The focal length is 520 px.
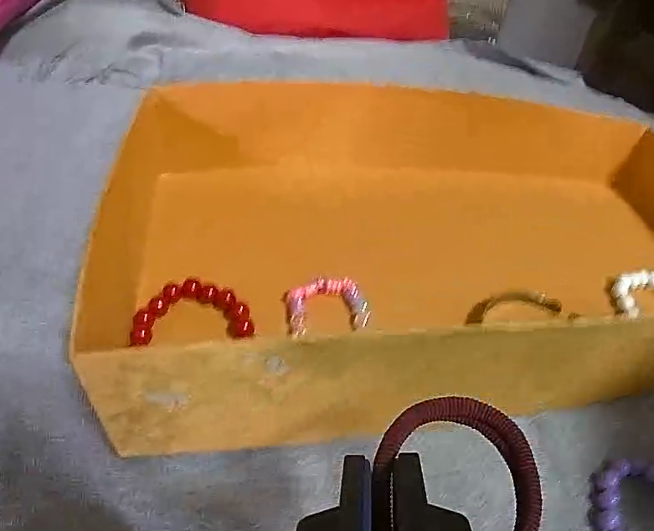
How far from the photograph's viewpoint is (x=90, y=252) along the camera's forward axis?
0.17 m

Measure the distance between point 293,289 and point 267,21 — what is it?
54.2 cm

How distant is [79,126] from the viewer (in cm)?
36.9

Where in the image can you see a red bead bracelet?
(193, 309)

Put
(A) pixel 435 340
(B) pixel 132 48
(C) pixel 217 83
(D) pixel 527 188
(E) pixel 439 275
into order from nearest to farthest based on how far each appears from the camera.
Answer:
(A) pixel 435 340 < (E) pixel 439 275 < (C) pixel 217 83 < (D) pixel 527 188 < (B) pixel 132 48

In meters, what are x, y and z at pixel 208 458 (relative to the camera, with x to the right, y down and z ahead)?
(-0.046, 0.071, 0.180)

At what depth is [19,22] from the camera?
0.41 metres

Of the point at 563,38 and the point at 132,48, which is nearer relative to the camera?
the point at 132,48

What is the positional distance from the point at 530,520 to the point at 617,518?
0.08 meters

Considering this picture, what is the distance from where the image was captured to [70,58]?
1.371ft

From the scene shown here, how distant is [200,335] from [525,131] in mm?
257

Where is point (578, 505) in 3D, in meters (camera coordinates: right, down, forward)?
(0.100, 0.094, 0.170)

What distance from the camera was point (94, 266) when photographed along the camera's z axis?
0.568 feet

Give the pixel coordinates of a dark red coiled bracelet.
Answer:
[520,475]

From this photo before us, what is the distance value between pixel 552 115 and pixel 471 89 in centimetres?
20.2

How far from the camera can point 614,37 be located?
0.93 meters

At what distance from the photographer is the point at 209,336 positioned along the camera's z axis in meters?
0.22

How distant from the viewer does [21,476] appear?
0.16m

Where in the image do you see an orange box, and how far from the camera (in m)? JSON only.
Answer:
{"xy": [373, 383], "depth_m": 0.165}

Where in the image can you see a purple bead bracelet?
(646, 521)

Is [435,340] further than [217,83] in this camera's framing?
No
